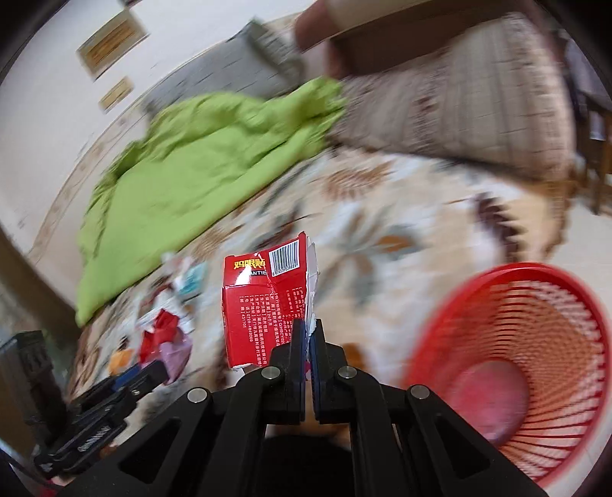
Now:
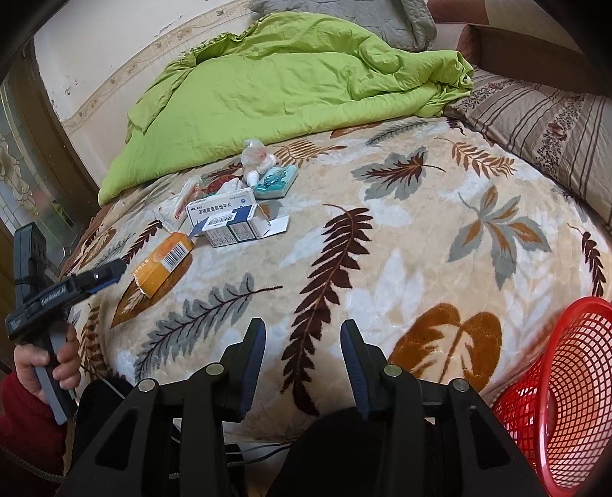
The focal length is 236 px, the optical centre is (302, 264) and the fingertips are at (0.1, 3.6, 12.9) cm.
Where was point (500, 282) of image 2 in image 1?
[359, 310]
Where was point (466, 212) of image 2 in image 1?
[331, 252]
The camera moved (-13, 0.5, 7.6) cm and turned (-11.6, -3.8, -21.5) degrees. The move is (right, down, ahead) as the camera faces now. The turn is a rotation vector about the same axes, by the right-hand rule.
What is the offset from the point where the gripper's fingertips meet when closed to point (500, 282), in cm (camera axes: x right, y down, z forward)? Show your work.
In image 1: (359, 310)
Lens distortion: too large to triangulate
Depth ≈ 16.8 cm
Right of the camera ≈ 19.3 cm
Down from the camera ≈ 1.8 cm
From the fingertips = (right, down, depth) − fingertips = (19.3, 1.8, 16.8) − (0.1, 3.6, 12.9) = (19.2, -1.8, 3.9) cm
Would closing now pinch that exact spot? no
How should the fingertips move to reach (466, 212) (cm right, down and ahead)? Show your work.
In image 1: (331, 252)
Lens distortion: too large to triangulate
Depth ≈ 23.4 cm
Right of the camera ≈ 20.3 cm
Down from the camera ≈ -6.4 cm
From the fingertips = (right, down, depth) − fingertips = (20.3, -6.4, 23.4) − (0.1, 3.6, 12.9) = (20.2, -10.0, 10.5) cm
Would closing now pinch that exact spot? no
